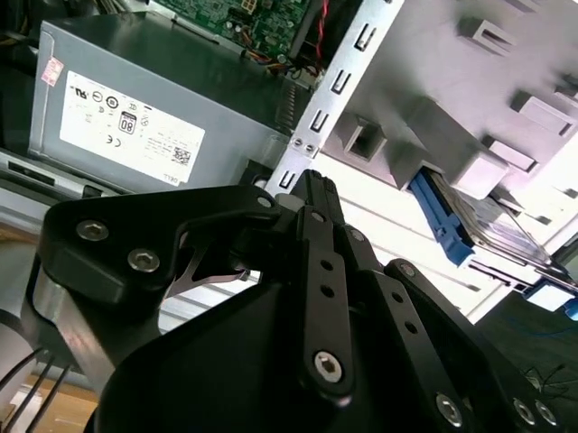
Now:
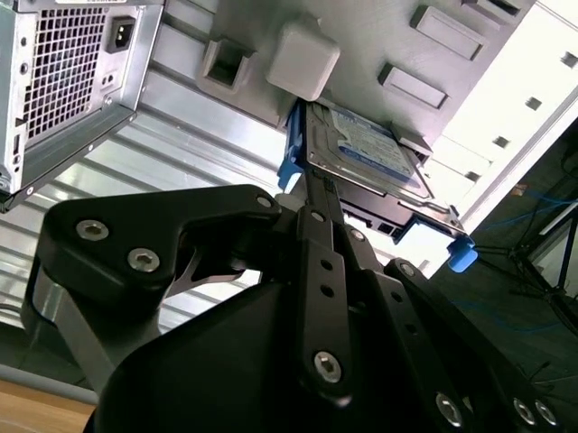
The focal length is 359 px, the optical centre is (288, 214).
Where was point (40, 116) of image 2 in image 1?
hidden
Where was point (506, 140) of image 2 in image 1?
[575, 191]
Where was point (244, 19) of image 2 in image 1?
[374, 101]
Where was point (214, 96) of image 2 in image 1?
[336, 158]
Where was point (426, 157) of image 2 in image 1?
[519, 212]
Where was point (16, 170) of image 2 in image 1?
hidden
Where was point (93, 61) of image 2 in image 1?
hidden
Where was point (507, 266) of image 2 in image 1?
hidden
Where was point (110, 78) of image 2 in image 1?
hidden
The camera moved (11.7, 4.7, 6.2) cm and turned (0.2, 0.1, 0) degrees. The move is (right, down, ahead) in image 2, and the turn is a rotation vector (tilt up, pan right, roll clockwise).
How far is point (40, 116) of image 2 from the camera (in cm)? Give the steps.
In image 1: hidden, so can't triangulate
Depth ≈ 20.4 cm
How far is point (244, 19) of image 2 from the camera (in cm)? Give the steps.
In image 1: (374, 101)
Lens distortion: small
Corrected for the turn = (374, 101) rotated by (-0.2, -0.1, 0) degrees = (373, 102)
Disparity in x = 373 - 244 = 129 px
Pixels from centre = 373 - 288 = 85 px
Depth = (focal length × move right - pixels from centre × move ahead) / disparity = (359 × 11.7 - 85 × 6.2) / 129 = (4200.3 - 527) / 129 = 3673.3 / 129 = 28.5 cm
